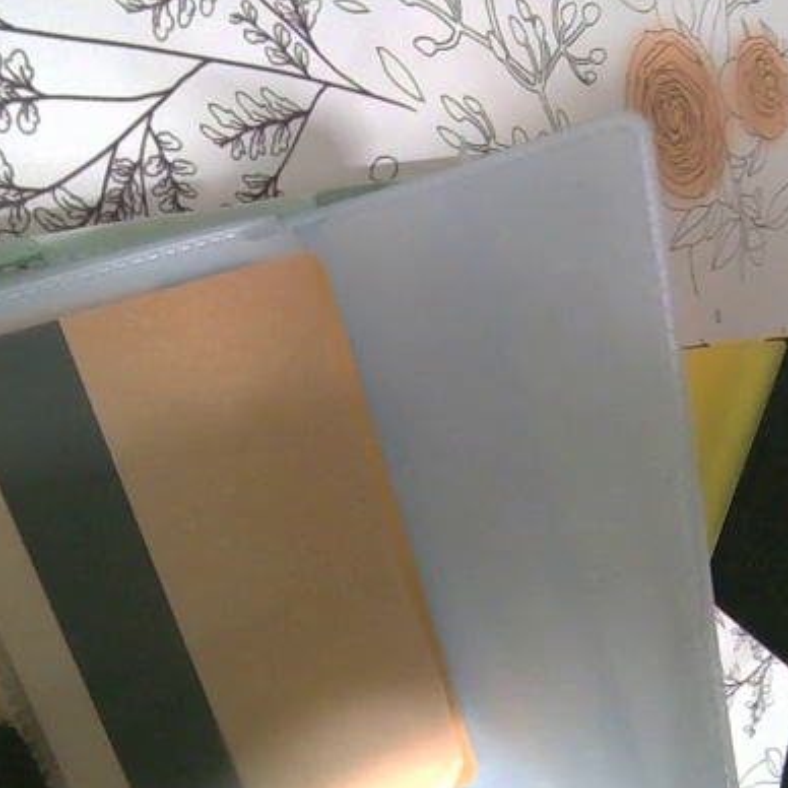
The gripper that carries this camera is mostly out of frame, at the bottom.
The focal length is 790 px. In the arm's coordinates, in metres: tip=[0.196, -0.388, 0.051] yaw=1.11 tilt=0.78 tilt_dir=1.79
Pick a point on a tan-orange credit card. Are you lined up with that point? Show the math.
Tan-orange credit card: at (189, 592)
Spot straight below the gripper: (299, 713)
Gap right in the picture ≈ -0.016 m
Gap up in the picture ≈ 0.019 m
Picture right, in the arm's axes = (cos(yaw), sin(yaw)) = (cos(1.11), sin(1.11)) = (0.445, 0.896)
Picture up, in the arm's axes = (-sin(yaw), cos(yaw)) = (-0.896, 0.445)
Move = gap right * picture right + gap up * picture up = -0.016 * (0.445, 0.896) + 0.019 * (-0.896, 0.445) = (-0.024, -0.006) m
Target = tip + move = (0.196, -0.388) + (-0.024, -0.006) = (0.172, -0.394) m
Length of the move = sqrt((-0.024)^2 + (-0.006)^2) = 0.025 m
Lined up (within 0.02 m)? 0.025 >= 0.02, so no
